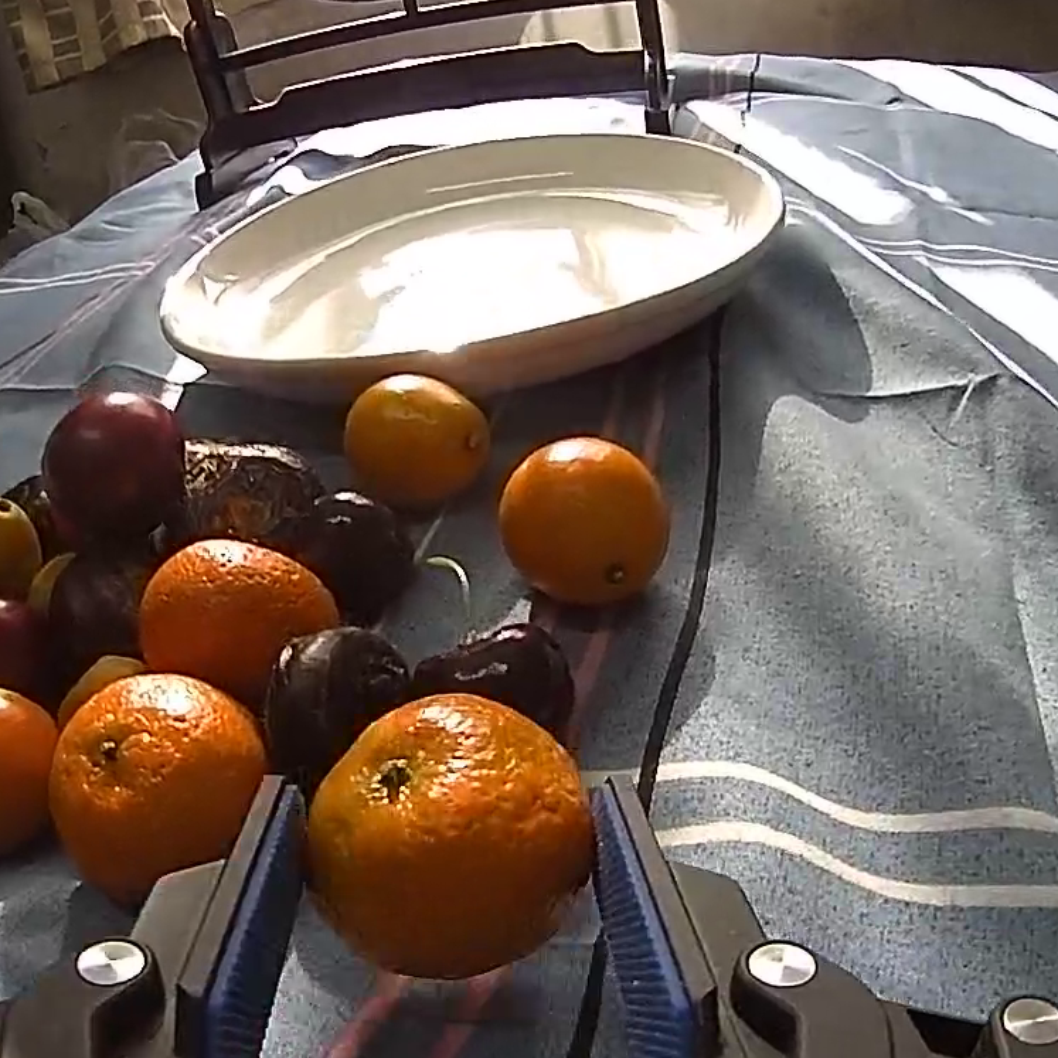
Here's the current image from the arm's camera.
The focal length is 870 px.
If y grows downward from the top of the photo, does the tangerine @ (x=582, y=506) have a bigger y than the orange @ (x=448, y=844)? Return JSON. -> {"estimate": "no"}
Compared with the orange @ (x=448, y=844), does the tangerine @ (x=582, y=506) need the focus ring turned more toward minimum focus? Return JSON. -> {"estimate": "no"}
